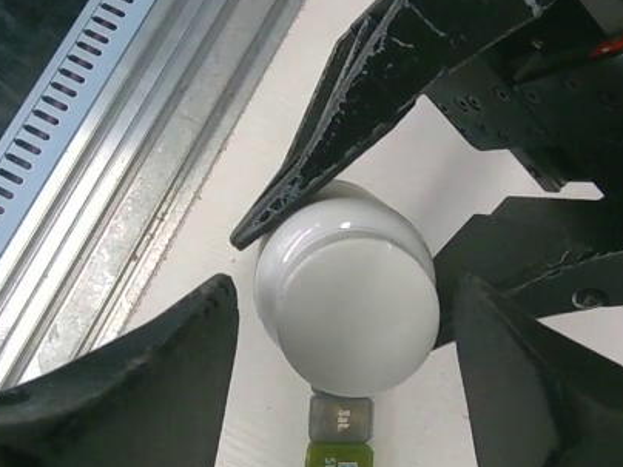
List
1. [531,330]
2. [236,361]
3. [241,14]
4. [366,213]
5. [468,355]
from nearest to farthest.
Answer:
[531,330]
[468,355]
[366,213]
[236,361]
[241,14]

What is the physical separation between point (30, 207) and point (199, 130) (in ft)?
0.387

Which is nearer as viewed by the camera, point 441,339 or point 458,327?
point 458,327

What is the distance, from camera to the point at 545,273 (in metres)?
0.150

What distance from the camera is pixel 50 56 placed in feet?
1.333

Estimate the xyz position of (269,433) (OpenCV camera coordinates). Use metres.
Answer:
(-0.026, 0.128, 0.387)

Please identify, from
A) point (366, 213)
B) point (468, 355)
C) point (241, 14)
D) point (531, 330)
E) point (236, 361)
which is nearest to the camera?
point (531, 330)

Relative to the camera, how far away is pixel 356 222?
153 mm

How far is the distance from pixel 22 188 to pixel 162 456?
1.144 ft

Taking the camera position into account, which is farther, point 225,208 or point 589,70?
point 225,208

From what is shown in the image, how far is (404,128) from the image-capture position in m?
0.417

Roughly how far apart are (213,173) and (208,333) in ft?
0.960

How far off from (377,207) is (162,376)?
8.6 cm

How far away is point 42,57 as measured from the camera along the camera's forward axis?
1.332 ft

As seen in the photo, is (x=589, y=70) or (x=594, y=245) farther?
(x=594, y=245)

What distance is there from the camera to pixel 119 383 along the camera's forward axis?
0.275 feet

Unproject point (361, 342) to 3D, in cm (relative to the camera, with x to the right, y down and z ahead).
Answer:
(1.2, 2.5, 13.9)

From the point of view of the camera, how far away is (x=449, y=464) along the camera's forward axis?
39.4 centimetres

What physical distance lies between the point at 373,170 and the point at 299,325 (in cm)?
28.5

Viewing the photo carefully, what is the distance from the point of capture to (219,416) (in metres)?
0.132

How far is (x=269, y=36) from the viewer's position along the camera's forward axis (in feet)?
1.377

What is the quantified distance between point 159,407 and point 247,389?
30.8 centimetres

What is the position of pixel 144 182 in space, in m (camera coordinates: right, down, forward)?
(-0.109, -0.034, 0.402)
